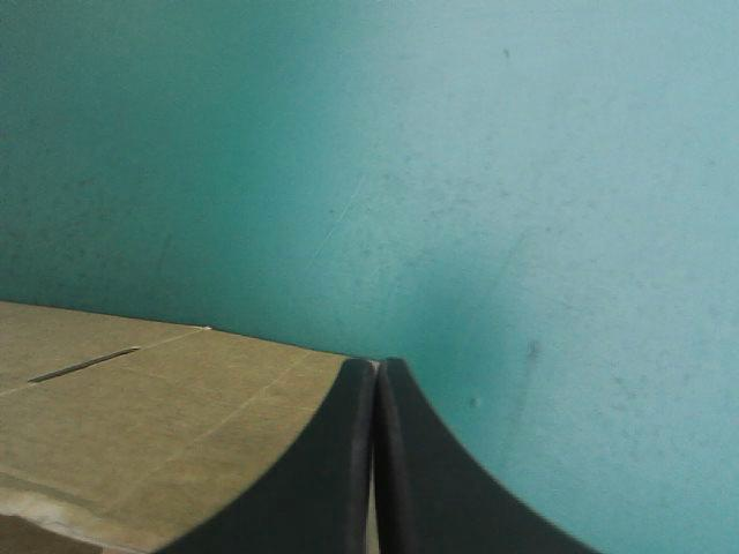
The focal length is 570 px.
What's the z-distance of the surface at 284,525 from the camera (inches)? The camera sees the surface at 284,525 at a depth of 2.5 inches.
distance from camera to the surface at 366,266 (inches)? From the viewpoint of this photo, the surface at 366,266 is 11.1 inches away.
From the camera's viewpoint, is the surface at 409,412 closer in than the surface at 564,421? yes
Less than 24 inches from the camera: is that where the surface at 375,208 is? yes
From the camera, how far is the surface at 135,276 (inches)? The surface at 135,276 appears at a camera distance of 11.8 inches.
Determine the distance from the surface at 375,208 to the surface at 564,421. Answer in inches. The estimated distance from the surface at 564,421 to the surface at 375,208 is 5.3 inches.
